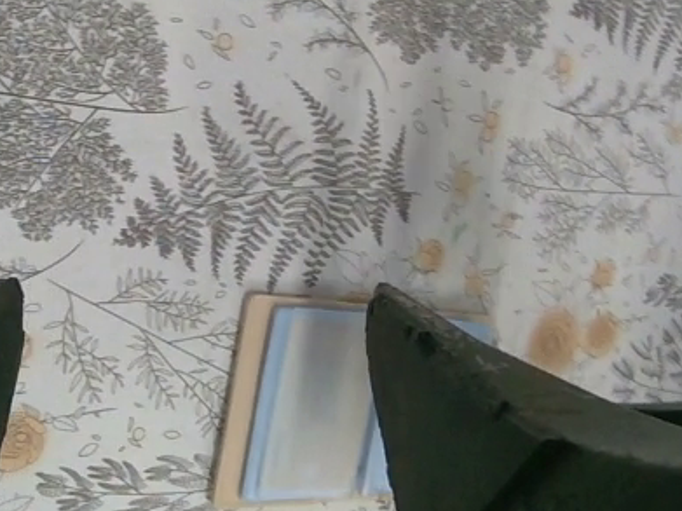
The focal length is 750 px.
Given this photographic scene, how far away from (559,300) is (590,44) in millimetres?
149

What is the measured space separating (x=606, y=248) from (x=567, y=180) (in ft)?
0.19

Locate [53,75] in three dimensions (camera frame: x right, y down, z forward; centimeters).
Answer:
(-11.4, -7.1, 28.0)

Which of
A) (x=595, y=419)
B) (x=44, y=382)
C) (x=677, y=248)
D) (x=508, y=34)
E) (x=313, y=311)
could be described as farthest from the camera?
(x=677, y=248)

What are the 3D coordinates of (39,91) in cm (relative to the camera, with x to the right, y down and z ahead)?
(-11.9, -6.5, 27.8)

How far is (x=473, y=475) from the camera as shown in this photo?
0.10 m

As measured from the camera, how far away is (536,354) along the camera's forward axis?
473mm

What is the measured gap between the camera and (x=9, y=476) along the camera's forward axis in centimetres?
30.2

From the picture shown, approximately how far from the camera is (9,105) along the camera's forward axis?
0.27 m

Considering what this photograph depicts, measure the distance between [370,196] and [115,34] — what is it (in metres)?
0.15

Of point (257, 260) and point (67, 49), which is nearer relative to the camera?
point (67, 49)

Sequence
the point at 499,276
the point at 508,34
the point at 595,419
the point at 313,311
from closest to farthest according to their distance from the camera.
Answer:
the point at 595,419, the point at 313,311, the point at 508,34, the point at 499,276

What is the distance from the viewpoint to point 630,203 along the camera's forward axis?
496mm

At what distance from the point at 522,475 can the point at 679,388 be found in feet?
1.72

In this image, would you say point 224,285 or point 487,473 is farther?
point 224,285

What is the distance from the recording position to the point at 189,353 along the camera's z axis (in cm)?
34.0

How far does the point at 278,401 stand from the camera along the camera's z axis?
0.36m

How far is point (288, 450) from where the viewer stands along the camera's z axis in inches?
14.56

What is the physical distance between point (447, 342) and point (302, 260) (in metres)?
0.26

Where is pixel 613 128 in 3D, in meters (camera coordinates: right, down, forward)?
(0.157, -0.076, 0.474)

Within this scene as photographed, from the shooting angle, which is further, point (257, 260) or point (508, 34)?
point (508, 34)

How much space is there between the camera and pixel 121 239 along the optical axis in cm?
31.0

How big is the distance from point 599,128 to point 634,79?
39mm
